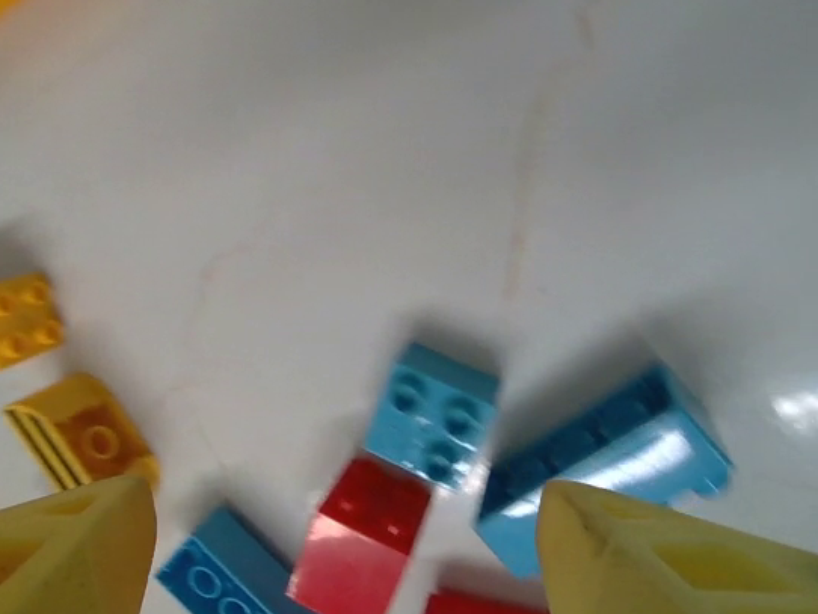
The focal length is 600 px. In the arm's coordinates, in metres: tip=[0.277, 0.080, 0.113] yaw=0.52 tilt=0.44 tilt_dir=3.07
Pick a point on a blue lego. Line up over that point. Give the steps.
Blue lego: pixel (222, 574)
Going straight down, the gripper lands at: (462, 339)
Offset right in the picture ≈ -0.079 m
Offset up in the picture ≈ -0.094 m
Picture right, in the arm's axes = (cos(yaw), sin(yaw)) = (cos(0.52), sin(0.52)) = (0.868, 0.497)
Picture up, in the arm's axes = (-sin(yaw), cos(yaw)) = (-0.497, 0.868)
Move = offset right × picture right + offset up × picture up = -0.079 × (0.868, 0.497) + (-0.094) × (-0.497, 0.868) = (-0.022, -0.121) m
Target = tip + move = (0.277, 0.080) + (-0.022, -0.121) = (0.255, -0.041) m
Distance to move = √((-0.022)² + (-0.121)²) = 0.123 m
Lined up before moving (within 0.02 m)? 0.123 ≥ 0.02, so no
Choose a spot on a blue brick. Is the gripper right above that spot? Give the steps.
Blue brick: pixel (436, 408)
Going straight down, the gripper lands at: (462, 339)
Offset right in the picture ≈ -0.003 m
Offset up in the picture ≈ -0.016 m
Picture right, in the arm's axes = (cos(yaw), sin(yaw)) = (cos(0.52), sin(0.52)) = (0.868, 0.497)
Picture up, in the arm's axes = (-sin(yaw), cos(yaw)) = (-0.497, 0.868)
Move = offset right × picture right + offset up × picture up = -0.003 × (0.868, 0.497) + (-0.016) × (-0.497, 0.868) = (0.005, -0.015) m
Target = tip + move = (0.277, 0.080) + (0.005, -0.015) = (0.282, 0.065) m
Distance to move = √(0.005² + (-0.015)²) = 0.016 m
Lined up (within 0.02 m)? 0.016 < 0.02, so yes
